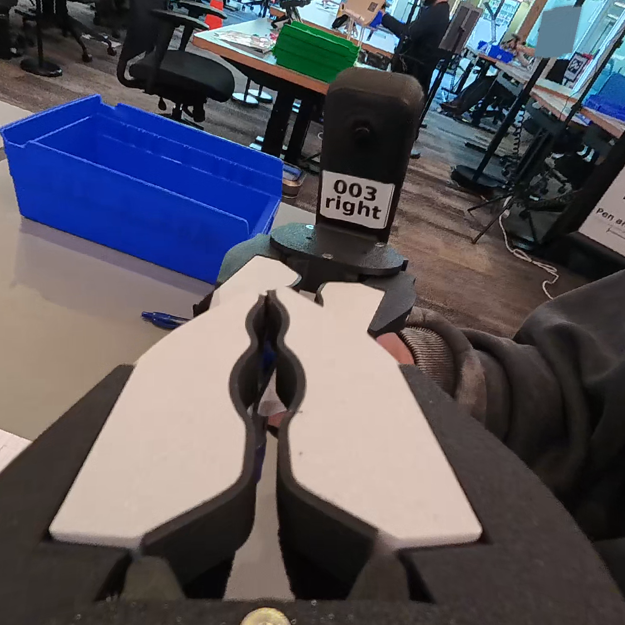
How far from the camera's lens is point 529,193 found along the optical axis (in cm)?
362.6

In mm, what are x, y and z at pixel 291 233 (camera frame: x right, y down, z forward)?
(-13, -43, 250)

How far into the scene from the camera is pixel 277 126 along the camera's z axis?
1835 millimetres

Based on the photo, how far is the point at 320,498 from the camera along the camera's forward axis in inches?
2.67

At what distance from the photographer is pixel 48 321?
0.41 meters

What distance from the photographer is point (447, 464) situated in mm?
75

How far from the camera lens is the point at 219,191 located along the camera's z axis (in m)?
0.66

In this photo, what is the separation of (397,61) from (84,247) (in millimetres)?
3610

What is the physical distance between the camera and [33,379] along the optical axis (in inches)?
13.93

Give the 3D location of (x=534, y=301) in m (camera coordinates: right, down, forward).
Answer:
(1.194, -0.053, 2.577)

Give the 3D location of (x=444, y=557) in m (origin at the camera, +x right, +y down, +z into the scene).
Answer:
(0.018, 0.033, 0.062)

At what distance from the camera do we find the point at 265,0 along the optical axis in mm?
3345

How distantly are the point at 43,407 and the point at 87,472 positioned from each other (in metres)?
0.33

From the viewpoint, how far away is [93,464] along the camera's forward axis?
69mm
